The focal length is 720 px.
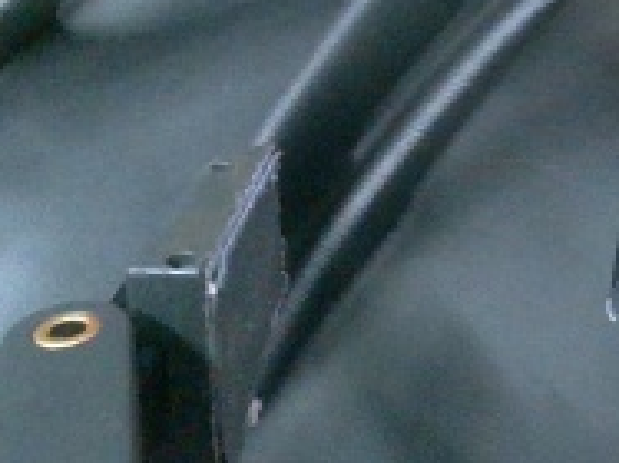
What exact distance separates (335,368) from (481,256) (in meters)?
0.04

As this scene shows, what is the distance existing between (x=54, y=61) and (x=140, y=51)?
2.2 centimetres

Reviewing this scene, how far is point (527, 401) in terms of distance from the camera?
5.01 inches

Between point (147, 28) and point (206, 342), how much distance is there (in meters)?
0.13

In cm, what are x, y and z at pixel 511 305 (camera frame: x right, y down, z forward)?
(3.9, 1.4, 13.9)

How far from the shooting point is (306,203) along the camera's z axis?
0.14 meters

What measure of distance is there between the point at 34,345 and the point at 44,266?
0.10m

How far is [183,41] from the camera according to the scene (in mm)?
182

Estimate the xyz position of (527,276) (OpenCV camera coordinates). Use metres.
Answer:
(0.044, 0.009, 0.141)

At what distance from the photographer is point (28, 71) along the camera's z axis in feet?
0.60

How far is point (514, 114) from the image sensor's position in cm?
16.5

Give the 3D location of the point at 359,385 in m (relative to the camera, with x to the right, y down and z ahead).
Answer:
(0.010, 0.030, 0.145)

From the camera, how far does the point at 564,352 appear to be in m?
0.13

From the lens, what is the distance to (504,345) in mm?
135

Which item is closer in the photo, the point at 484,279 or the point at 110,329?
the point at 110,329

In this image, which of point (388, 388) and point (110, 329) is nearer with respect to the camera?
point (110, 329)

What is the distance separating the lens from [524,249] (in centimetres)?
14.5

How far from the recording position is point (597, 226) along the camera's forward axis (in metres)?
0.14

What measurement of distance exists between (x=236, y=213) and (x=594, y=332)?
0.252 ft
